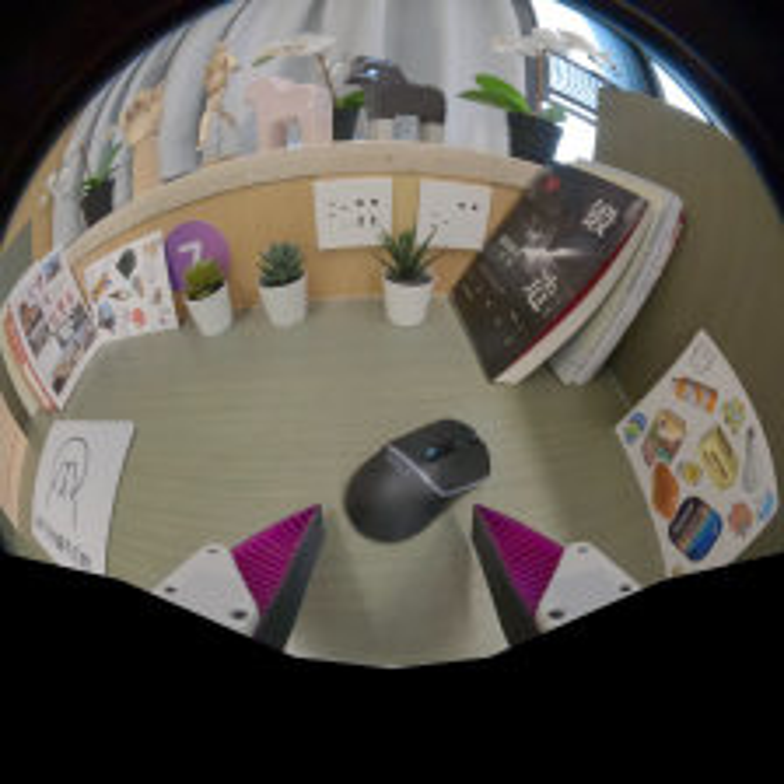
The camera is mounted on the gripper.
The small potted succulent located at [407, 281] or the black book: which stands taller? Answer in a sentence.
The black book is taller.

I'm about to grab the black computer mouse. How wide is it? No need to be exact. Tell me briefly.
The black computer mouse: about 53 mm.

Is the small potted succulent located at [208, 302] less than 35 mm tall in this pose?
No

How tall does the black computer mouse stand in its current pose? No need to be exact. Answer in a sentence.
Its top is 40 mm up.

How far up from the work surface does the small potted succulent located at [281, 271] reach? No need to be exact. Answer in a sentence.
I'd say 89 mm.

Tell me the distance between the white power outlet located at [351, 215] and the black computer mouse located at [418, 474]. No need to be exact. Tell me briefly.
Best guess: 283 mm.

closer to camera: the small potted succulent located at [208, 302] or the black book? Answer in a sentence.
The black book is in front.

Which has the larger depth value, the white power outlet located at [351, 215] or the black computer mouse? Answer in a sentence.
The white power outlet sits farther back.

